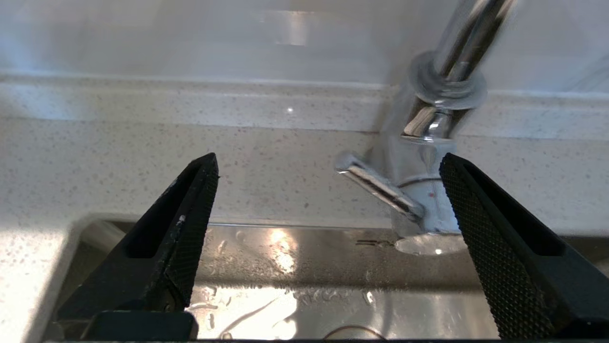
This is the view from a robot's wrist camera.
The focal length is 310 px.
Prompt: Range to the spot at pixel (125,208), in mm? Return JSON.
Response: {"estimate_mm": 258}

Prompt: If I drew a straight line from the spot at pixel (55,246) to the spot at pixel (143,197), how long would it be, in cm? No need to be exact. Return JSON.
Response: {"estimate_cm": 7}

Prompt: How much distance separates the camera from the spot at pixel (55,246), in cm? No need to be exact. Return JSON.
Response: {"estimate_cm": 24}

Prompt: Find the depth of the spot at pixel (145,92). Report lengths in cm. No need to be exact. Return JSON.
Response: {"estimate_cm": 29}

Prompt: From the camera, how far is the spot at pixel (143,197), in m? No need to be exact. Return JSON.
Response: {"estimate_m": 0.27}

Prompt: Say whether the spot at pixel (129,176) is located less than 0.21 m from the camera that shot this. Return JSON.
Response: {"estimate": false}

